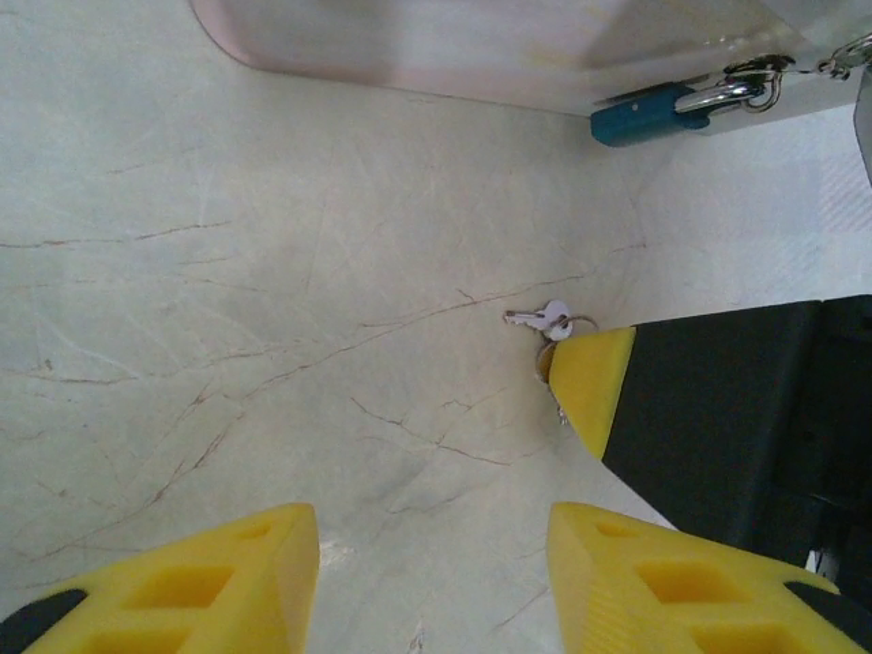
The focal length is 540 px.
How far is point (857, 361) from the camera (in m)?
0.107
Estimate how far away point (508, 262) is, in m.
0.157
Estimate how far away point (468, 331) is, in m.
0.147
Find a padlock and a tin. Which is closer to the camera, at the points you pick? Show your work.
Padlock: pixel (641, 116), depth ≈ 14.6 cm
Tin: pixel (450, 41), depth ≈ 10.1 cm
Depths: 10.1 < 14.6
Closer: tin
